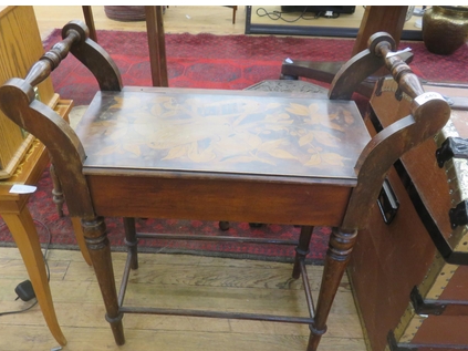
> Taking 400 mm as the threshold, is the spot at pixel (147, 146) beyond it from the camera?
Yes
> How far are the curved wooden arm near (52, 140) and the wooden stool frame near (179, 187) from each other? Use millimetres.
Approx. 220 mm
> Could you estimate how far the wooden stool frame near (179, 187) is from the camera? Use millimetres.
Approx. 939 mm
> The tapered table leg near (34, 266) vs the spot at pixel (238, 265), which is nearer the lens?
The tapered table leg near (34, 266)
